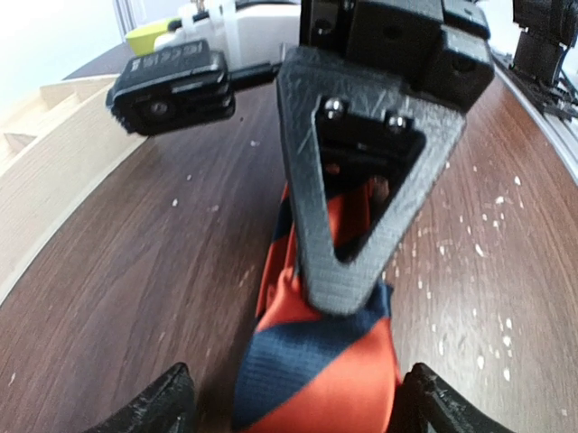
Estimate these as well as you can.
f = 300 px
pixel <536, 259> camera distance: 5 inches.
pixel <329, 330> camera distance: 3 inches.
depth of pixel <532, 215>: 6 inches.
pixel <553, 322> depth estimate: 4 inches.
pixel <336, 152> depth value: 4 inches.
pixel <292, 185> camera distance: 3 inches.
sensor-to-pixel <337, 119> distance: 4 inches.
